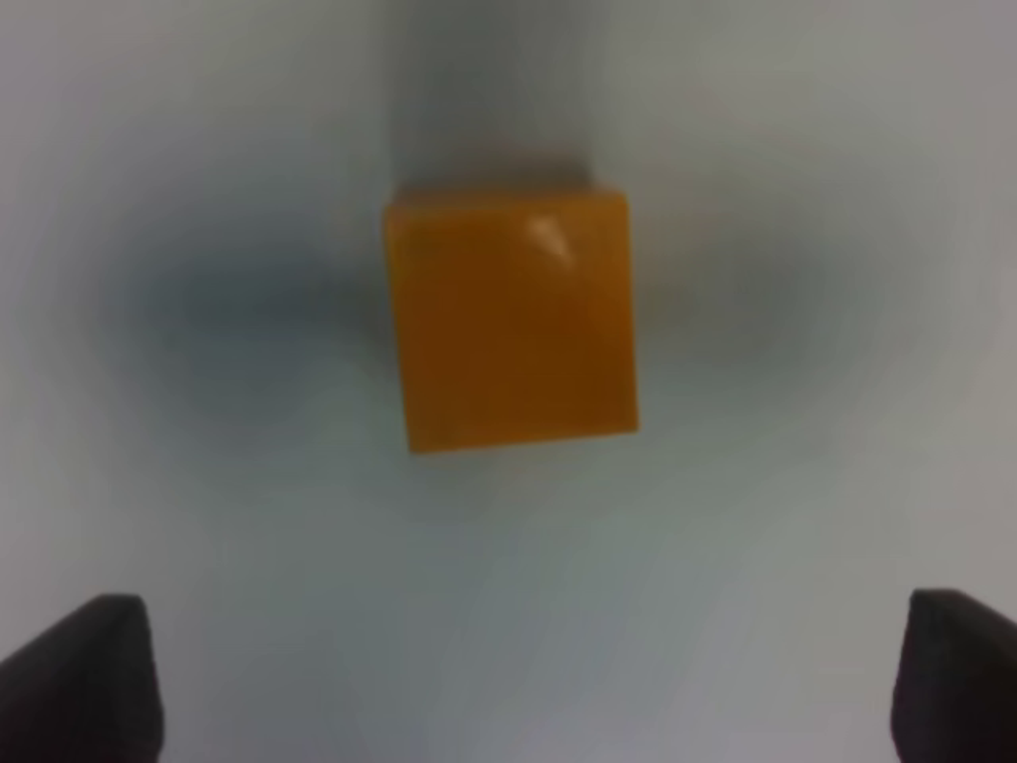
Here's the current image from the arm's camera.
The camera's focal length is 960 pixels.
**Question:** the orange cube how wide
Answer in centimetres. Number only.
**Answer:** 4.2

